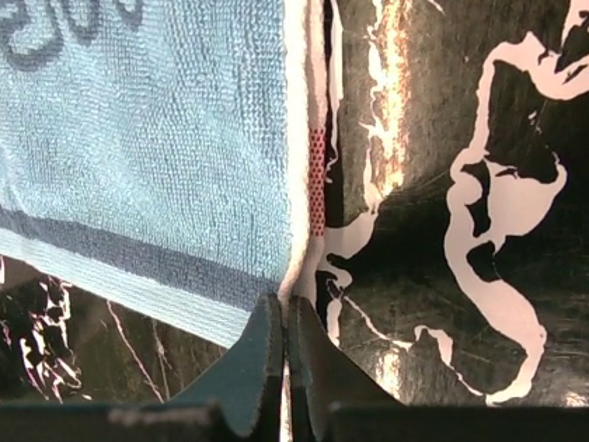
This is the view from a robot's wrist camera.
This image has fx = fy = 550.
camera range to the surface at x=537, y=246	12 centimetres
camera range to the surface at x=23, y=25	17 centimetres
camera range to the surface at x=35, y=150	19 centimetres
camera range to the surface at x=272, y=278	16 centimetres
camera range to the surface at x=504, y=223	12 centimetres
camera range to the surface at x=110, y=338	23 centimetres
